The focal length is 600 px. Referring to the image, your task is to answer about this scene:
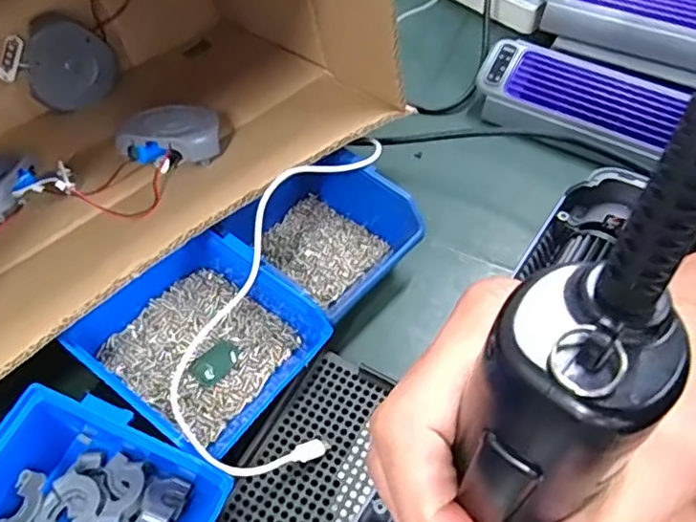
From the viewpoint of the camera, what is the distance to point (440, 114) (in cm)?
57.4

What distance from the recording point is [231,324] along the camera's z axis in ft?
1.363

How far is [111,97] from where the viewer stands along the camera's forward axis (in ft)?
1.870

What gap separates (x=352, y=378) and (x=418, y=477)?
0.248m

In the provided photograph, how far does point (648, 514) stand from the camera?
14.5cm

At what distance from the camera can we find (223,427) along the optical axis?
376mm

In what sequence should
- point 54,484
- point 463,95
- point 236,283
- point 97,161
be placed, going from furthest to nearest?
1. point 463,95
2. point 97,161
3. point 236,283
4. point 54,484

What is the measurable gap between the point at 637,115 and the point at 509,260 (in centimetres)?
17.7

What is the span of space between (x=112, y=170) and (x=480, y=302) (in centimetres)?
38.7

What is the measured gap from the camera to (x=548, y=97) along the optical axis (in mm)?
529

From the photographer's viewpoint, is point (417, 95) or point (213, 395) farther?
point (417, 95)

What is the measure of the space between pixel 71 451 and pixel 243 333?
0.430 feet

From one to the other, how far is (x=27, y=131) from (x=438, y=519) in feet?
1.778

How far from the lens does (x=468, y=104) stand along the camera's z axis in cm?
56.3

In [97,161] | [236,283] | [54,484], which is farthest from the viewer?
[97,161]

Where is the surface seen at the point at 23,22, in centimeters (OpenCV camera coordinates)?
(-28.2, -20.7, 52.0)

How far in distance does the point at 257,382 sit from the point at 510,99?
1.096ft

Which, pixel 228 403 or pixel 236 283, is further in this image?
pixel 236 283

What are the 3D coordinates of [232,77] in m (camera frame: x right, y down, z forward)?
(-0.111, -0.177, 0.577)

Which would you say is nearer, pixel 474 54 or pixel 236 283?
pixel 236 283

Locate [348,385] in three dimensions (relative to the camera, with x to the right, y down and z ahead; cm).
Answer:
(0.0, 8.3, 39.6)

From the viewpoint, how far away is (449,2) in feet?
2.200

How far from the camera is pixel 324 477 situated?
36.5cm
